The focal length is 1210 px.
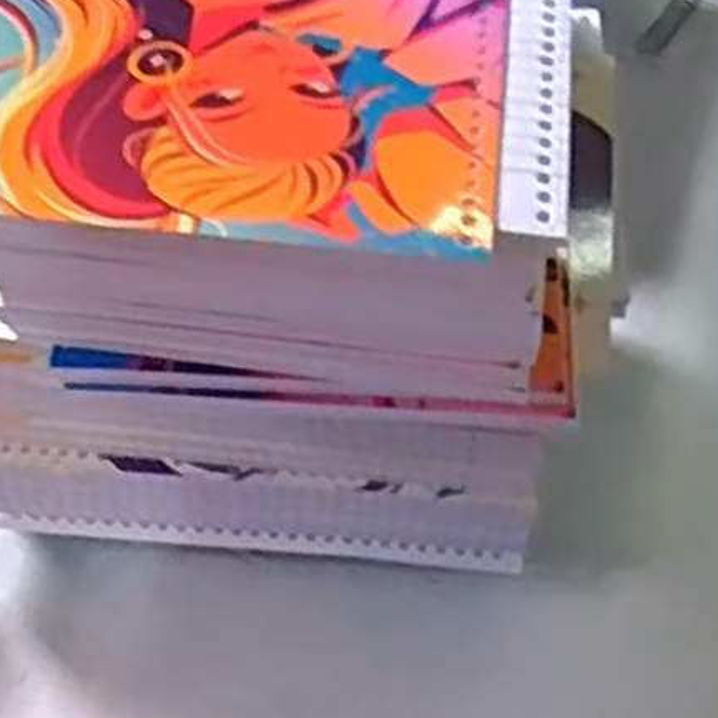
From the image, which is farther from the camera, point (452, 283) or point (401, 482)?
point (401, 482)

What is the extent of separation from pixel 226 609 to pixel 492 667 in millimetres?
93

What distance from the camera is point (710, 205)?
1.753 ft

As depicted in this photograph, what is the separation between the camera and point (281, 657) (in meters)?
0.409

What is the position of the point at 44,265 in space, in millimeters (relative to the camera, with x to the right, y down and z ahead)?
(-81, -24, 312)

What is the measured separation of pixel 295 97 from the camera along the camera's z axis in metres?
0.313

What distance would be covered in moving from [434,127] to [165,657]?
210 mm

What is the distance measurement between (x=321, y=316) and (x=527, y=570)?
0.154 metres

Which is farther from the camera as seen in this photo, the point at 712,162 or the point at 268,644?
the point at 712,162

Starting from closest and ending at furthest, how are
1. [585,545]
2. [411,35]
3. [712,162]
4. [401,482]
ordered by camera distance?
[411,35]
[401,482]
[585,545]
[712,162]

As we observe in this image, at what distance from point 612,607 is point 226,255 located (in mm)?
208

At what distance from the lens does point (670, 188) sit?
53.7cm

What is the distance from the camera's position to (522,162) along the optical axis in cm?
30.0

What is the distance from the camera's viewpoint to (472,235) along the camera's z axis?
0.283m

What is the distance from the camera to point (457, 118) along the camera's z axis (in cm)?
30.9

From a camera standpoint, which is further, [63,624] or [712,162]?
[712,162]

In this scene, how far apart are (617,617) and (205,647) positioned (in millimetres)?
142

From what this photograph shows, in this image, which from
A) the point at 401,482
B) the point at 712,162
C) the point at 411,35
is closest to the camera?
the point at 411,35

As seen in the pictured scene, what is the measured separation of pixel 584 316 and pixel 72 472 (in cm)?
17.4

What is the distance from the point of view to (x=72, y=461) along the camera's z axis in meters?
0.398

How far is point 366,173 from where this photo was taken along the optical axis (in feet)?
0.973

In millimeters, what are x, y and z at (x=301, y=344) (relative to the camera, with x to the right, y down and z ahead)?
(-16, -4, 328)

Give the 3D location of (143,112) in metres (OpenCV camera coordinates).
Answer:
(-0.055, -0.063, 0.310)
